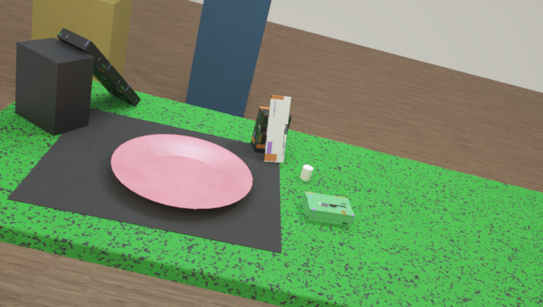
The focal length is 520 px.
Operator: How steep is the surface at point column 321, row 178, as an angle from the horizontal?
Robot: 0 degrees
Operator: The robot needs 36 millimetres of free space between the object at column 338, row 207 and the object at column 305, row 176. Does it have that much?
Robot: yes
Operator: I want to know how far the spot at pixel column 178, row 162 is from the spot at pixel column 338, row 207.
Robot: 291 millimetres
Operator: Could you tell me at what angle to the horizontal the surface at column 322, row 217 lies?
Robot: 90 degrees
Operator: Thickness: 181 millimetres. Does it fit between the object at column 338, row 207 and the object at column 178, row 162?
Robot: no
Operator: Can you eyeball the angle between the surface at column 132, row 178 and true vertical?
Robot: 71 degrees
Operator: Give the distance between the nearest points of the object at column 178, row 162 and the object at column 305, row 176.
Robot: 114 millimetres
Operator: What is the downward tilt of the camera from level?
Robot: 26 degrees
